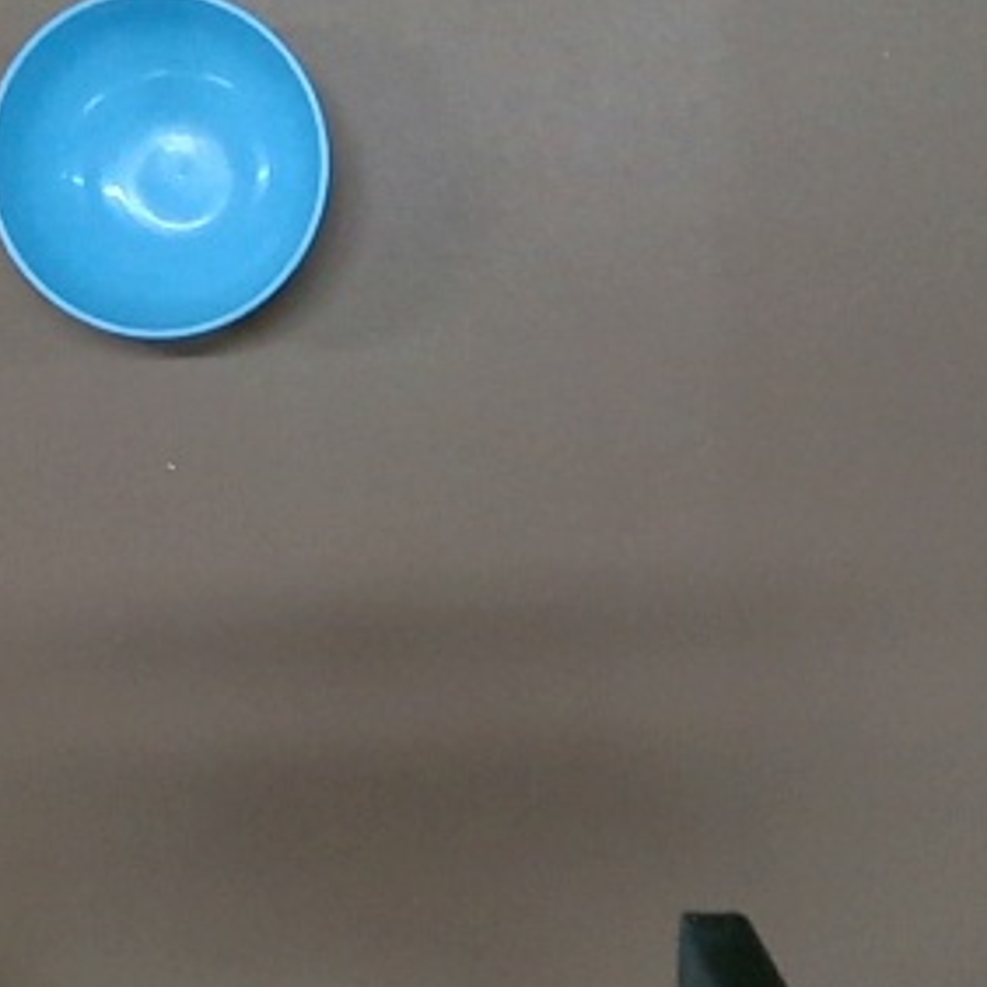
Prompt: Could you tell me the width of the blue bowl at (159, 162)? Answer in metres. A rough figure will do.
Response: 0.14 m.

